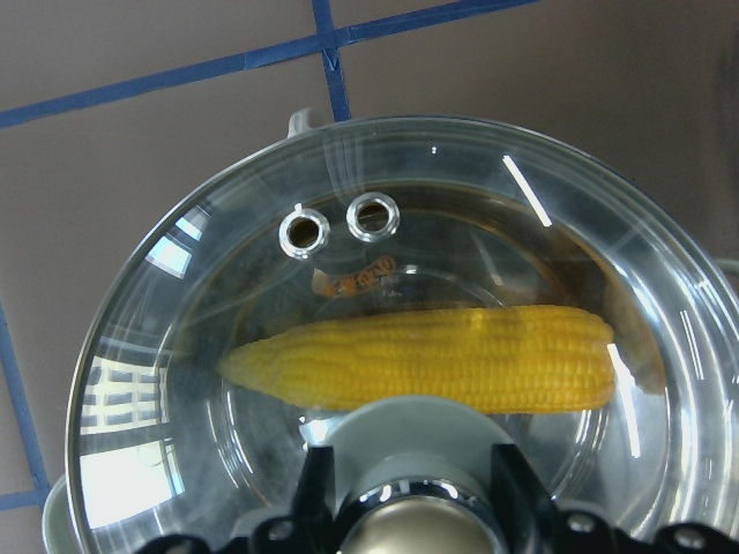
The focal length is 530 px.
Euclidean the corn @ x=427, y=358–the lid @ x=174, y=346	103 millimeters.
distance between the point at x=499, y=45 and the point at x=684, y=501	244 millimeters.
the corn @ x=427, y=358 distance from lens	228 millimeters.
sensor-to-lid @ x=174, y=346 distance	211 millimeters.
the point at x=684, y=501 camera distance	202 millimeters.
farther-by the point at x=243, y=137 vs the point at x=350, y=207	97 millimeters.
the point at x=642, y=211 or the point at x=499, y=45 in front	The point at x=642, y=211.
measured depth of the point at x=343, y=49	309 millimeters.
